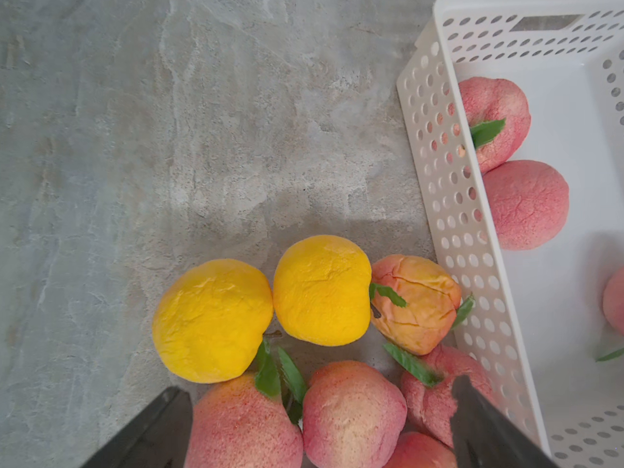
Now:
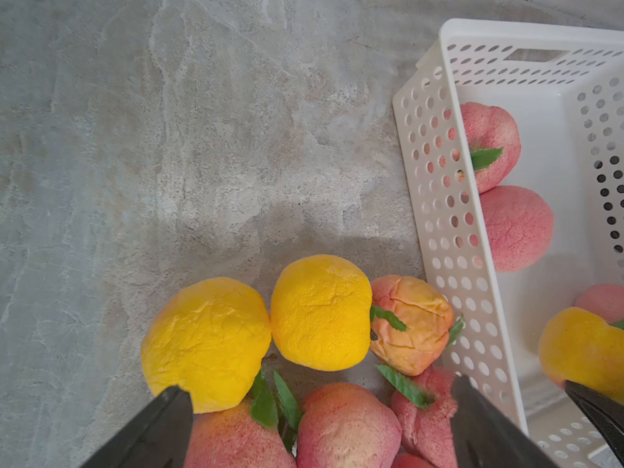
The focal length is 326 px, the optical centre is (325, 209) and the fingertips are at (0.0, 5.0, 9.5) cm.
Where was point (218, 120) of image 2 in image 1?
[224, 114]
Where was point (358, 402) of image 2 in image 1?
[360, 376]
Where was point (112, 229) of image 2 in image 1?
[131, 219]
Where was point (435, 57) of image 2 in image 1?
[431, 33]
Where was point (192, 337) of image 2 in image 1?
[195, 309]
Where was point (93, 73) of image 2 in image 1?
[111, 78]
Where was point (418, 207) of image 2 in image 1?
[425, 188]
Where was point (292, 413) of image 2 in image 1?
[297, 388]
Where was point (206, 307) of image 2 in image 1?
[208, 282]
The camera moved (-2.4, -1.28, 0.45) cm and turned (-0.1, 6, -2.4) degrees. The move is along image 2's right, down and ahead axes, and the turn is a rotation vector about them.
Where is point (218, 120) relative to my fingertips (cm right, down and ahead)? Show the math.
Same point in image 1: (224, 114)
Lens distortion: small
With the camera's turn undone = (224, 114) rotated by (0.1, -6, 2.4) degrees = (189, 105)
Disparity in x = 189 − 218 = -29 px
Pixels from centre = 189 − 325 = -136 px
Depth = (focal length × move right − pixels from centre × move ahead) ÷ disparity = (326 × (-2.4) − (-136) × 0.45) ÷ (-29) = (-782.4 − (-61.2)) ÷ (-29) = -721.2 ÷ (-29) = 24.9 cm
Right of the camera ≈ -8.2 cm
Down from the camera ≈ -6.4 cm
From the fingertips = (right, down, depth) − fingertips = (-8.2, -6.4, 24.9) − (0.0, 5.0, 9.5) = (-8.2, -11.4, 15.4) cm
Would closing now pinch that exact spot? no
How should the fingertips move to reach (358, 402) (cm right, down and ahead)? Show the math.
Same point in image 1: (360, 376)
Lens distortion: small
With the camera's turn undone = (360, 376) rotated by (0.1, -6, 2.4) degrees = (319, 375)
Disparity in x = 319 − 358 = -39 px
Pixels from centre = 319 − 325 = -6 px
Depth = (focal length × move right − pixels from centre × move ahead) ÷ disparity = (326 × (-2.4) − (-6) × 0.45) ÷ (-39) = (-782.4 − (-2.7)) ÷ (-39) = -779.7 ÷ (-39) = 20.0 cm
Right of the camera ≈ 2.1 cm
Down from the camera ≈ 11.0 cm
From the fingertips = (right, down, depth) − fingertips = (2.1, 11.0, 20.0) − (0.0, 5.0, 9.5) = (2.1, 6.0, 10.5) cm
Would closing now pinch that exact spot? no
